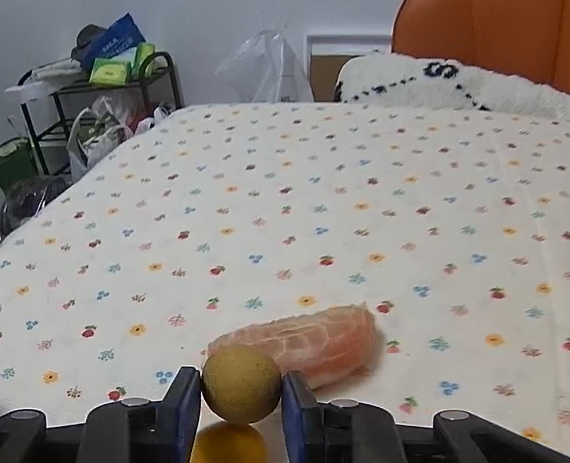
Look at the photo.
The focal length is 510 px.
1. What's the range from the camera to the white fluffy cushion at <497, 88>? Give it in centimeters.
63.1
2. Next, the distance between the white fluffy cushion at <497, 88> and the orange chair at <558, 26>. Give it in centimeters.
16.9
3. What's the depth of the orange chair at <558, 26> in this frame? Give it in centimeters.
64.2
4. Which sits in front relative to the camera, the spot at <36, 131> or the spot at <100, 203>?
spot at <100, 203>
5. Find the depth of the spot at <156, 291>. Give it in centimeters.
26.0
